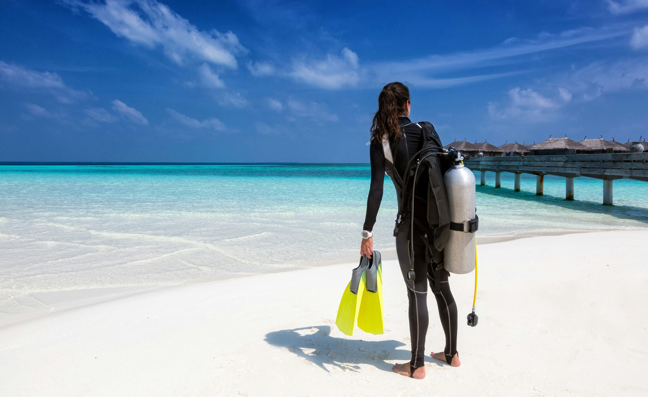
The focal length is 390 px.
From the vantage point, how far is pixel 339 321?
2486 mm

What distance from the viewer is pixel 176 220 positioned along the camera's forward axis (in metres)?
10.0

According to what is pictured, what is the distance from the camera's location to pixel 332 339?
9.53 feet

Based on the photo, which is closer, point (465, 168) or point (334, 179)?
point (465, 168)

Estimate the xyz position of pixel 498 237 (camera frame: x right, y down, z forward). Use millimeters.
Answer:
(3481, 784, 7703)

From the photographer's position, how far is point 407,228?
2.26 meters

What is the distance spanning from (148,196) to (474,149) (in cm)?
3085

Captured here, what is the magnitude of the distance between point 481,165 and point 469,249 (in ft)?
80.8

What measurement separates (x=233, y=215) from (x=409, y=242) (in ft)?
30.2

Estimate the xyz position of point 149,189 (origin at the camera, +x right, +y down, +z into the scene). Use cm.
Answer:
(-931, -48, 2064)

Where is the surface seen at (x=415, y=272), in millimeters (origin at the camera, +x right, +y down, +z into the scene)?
(541, 438, 2285)

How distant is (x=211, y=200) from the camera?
15.2 m

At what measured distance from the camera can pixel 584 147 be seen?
101 ft

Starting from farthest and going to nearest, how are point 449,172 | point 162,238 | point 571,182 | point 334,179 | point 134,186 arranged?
1. point 334,179
2. point 134,186
3. point 571,182
4. point 162,238
5. point 449,172

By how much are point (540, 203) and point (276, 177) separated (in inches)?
1088

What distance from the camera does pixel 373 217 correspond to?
92.0 inches

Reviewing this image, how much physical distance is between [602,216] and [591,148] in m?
23.6

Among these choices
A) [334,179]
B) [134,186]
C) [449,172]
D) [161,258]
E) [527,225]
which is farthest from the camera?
[334,179]

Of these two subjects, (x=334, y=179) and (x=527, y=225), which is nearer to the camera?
(x=527, y=225)

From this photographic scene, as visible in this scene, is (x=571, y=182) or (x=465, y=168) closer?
(x=465, y=168)

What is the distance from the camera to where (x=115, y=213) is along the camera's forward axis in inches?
441

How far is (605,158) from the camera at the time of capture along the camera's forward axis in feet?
39.2

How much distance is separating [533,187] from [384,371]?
27428mm
